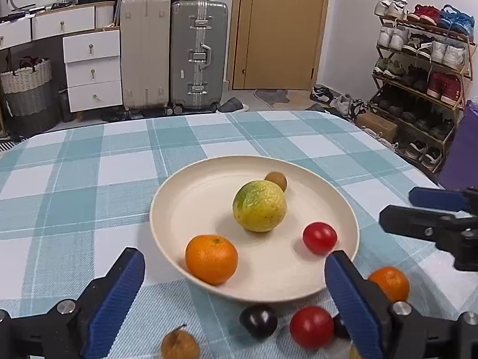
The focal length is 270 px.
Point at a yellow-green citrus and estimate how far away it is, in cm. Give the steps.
Pixel: (259, 207)
Edges: (232, 206), (286, 206)
Size in pixels = 286 - 232 = 54 px
Physical size ≈ 5.9 cm
Distance = focal length × physical size / size in pixels = 270 × 5.9 / 54 = 29.5 cm
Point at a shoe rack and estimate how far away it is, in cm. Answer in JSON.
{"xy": [421, 80], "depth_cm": 156.8}
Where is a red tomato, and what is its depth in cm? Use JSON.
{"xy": [319, 238], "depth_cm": 28.3}
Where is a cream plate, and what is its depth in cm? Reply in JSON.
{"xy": [193, 189], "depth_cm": 36.6}
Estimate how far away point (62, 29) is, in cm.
126.0
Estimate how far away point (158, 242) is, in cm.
24.9
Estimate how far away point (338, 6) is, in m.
2.311
